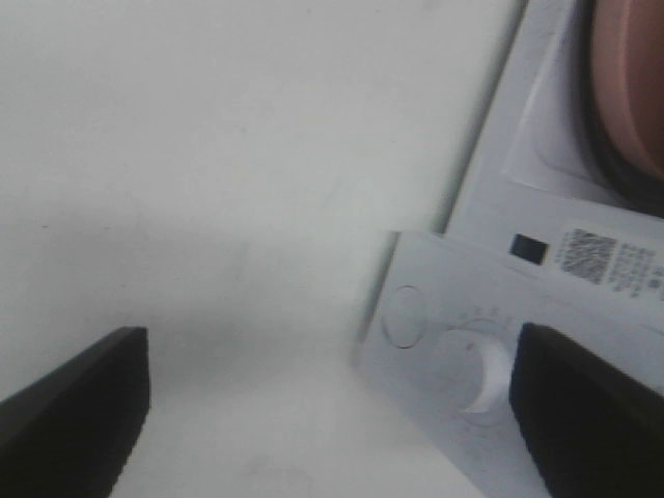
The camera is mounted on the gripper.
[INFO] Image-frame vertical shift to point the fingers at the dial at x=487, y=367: down
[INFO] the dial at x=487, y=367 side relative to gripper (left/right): right
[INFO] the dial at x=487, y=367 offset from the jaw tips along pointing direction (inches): 4
